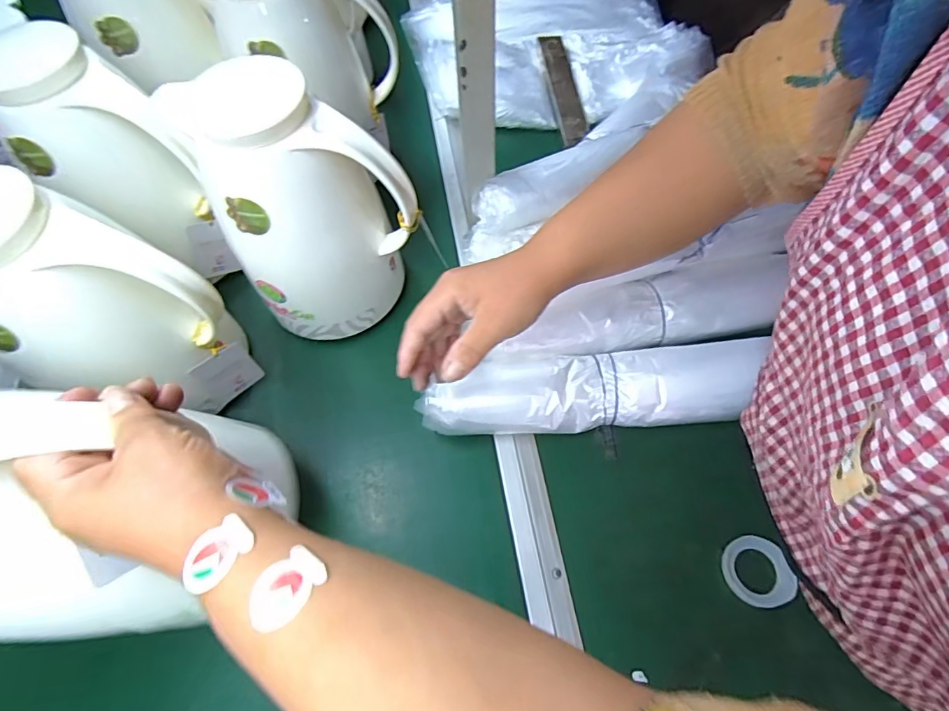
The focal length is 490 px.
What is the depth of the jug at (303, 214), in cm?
46.4
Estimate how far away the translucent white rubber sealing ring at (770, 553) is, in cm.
43.0
